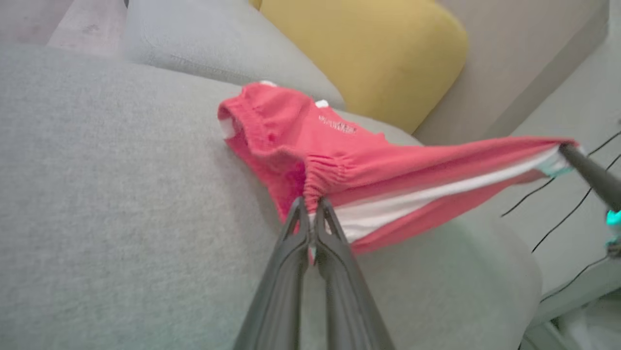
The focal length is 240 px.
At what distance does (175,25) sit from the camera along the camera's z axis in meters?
0.520

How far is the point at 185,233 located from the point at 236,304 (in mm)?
56

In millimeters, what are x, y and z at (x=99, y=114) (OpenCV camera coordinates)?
(-181, -61, 195)

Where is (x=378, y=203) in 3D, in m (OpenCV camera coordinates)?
(0.045, 0.012, 0.158)

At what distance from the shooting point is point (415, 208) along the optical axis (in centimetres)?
16.8

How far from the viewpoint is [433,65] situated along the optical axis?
718 millimetres

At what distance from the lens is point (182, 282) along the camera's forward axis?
5.32 inches

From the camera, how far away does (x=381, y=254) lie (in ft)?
0.750

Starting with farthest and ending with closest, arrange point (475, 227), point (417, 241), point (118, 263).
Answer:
point (475, 227) → point (417, 241) → point (118, 263)

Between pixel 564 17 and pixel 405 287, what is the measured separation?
0.924 m

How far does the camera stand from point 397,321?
19.1 cm

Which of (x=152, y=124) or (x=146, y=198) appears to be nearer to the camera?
(x=146, y=198)

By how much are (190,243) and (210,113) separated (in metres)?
0.169

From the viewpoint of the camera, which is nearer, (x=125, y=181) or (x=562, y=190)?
(x=125, y=181)

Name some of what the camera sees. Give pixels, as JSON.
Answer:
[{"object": "garment", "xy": [339, 161]}]

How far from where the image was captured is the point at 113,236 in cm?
13.4

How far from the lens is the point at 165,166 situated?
7.27 inches

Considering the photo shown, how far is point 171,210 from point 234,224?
0.043 meters
